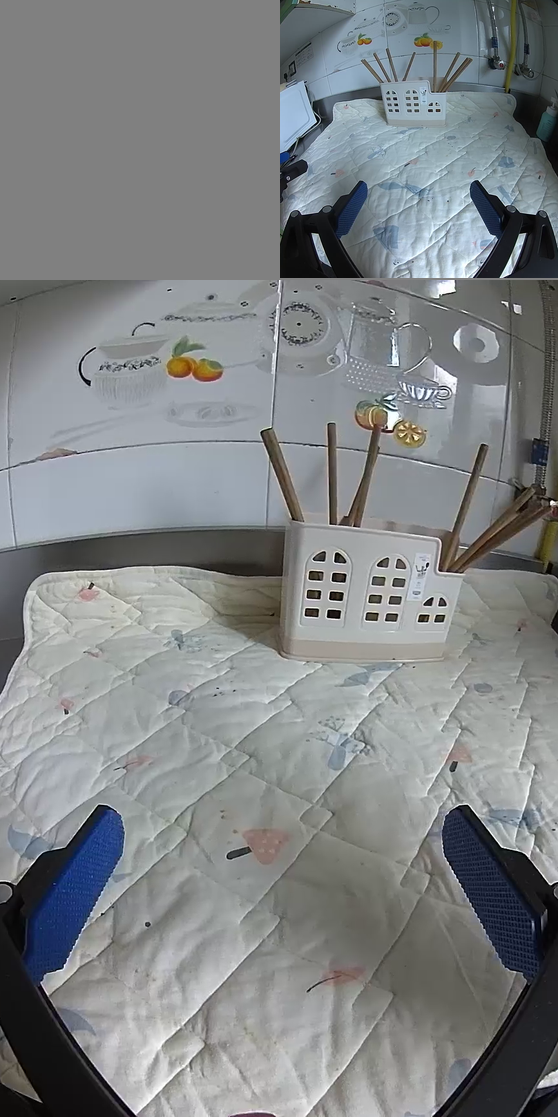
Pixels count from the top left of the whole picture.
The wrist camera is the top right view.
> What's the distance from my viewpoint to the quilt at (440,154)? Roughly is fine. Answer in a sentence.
The quilt at (440,154) lies at roughly 29 cm from the camera.
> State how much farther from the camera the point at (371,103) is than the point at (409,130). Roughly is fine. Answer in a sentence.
The offset in depth of the point at (371,103) relative to the point at (409,130) is 10 cm.
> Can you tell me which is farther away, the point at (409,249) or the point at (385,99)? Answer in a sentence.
Looking at the point at (409,249) and the point at (385,99), the one further back is the point at (385,99).
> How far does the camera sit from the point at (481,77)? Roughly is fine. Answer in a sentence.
The distance from the camera to the point at (481,77) is 42 cm.
